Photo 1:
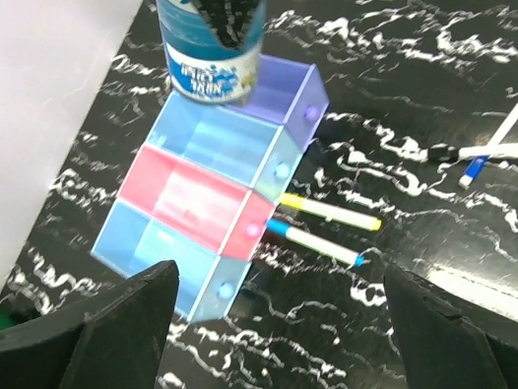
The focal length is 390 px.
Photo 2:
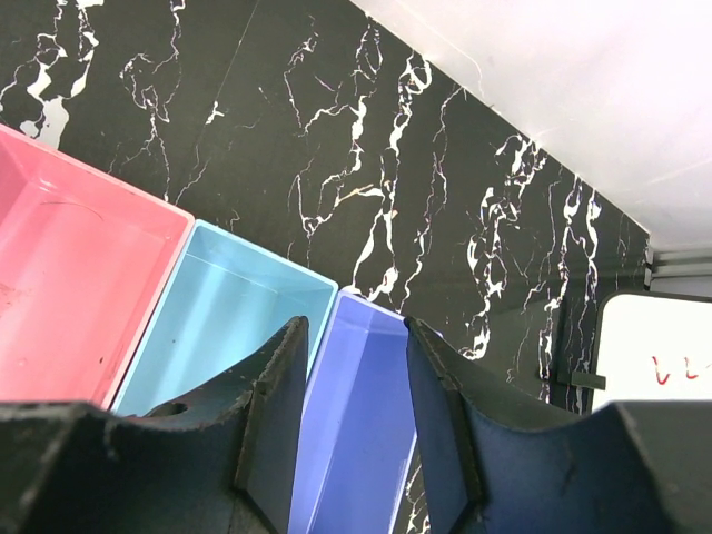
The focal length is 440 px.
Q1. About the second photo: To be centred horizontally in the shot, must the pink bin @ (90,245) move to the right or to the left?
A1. right

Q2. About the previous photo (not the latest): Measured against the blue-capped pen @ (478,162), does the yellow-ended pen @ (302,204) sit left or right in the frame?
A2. left

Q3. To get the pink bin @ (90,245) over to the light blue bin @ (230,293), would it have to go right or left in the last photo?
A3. right

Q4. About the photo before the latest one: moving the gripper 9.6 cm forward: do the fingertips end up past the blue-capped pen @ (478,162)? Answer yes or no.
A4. no

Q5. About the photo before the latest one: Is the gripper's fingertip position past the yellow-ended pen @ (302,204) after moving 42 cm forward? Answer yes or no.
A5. yes

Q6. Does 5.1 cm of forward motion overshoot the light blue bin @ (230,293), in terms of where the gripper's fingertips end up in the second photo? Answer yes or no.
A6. no

